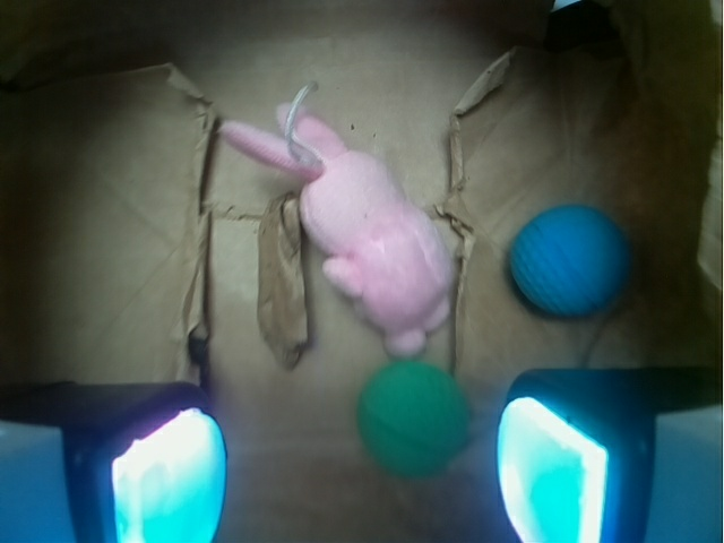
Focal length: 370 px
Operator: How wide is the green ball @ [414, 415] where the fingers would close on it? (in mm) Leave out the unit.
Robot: 37
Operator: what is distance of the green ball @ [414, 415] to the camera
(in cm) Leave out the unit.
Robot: 12.0
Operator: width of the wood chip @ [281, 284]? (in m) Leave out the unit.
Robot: 0.017
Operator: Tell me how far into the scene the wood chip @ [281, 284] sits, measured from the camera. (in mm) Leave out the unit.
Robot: 134
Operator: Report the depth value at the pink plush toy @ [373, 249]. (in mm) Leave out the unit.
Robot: 119
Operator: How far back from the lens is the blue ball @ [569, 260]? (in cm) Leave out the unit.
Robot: 12.0
